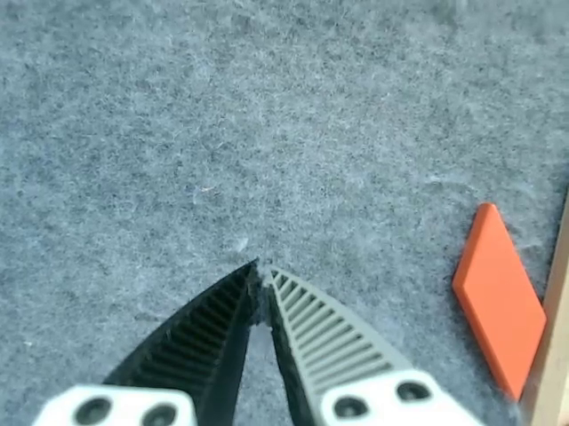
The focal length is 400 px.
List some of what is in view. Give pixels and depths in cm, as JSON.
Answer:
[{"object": "orange parallelogram", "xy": [498, 297], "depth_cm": 14.9}]

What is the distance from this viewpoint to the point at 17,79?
157mm

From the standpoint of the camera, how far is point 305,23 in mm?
158

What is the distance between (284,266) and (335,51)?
8.7cm

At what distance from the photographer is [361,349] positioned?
9.0 cm

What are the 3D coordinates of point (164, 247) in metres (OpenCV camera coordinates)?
(-0.046, 0.013, 0.155)

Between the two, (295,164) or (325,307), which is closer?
(325,307)

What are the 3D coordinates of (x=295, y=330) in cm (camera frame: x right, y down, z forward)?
(0.3, 2.9, 9.9)

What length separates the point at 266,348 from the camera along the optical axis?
155mm

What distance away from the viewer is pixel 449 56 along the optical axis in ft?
0.52

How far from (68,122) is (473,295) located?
167 millimetres

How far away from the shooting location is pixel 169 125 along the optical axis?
15.7 cm

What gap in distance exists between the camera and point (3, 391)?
0.15 m

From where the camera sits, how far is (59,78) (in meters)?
0.16

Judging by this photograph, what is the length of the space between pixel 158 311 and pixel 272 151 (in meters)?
0.08

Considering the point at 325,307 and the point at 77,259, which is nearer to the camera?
the point at 325,307

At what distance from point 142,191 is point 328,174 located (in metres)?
0.07
